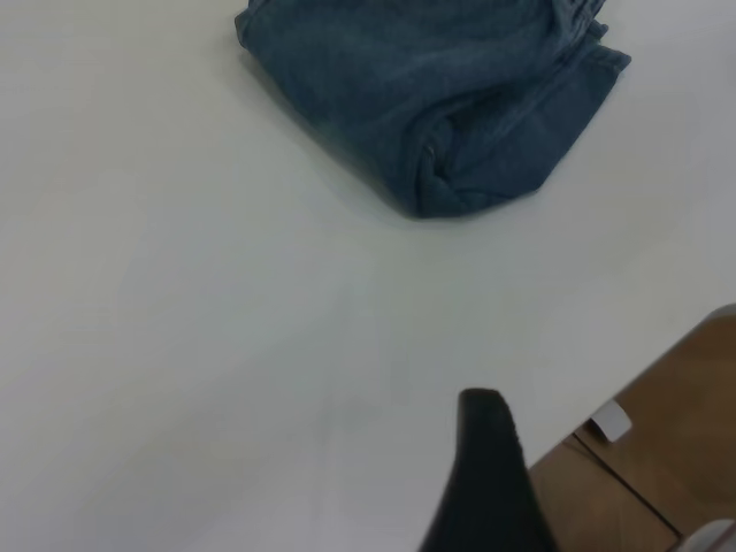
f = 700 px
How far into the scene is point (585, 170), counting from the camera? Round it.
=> ~54 cm
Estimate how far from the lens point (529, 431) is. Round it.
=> ~44 cm
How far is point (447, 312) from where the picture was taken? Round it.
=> ~48 cm
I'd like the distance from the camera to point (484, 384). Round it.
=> ~45 cm
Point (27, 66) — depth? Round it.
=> ~56 cm
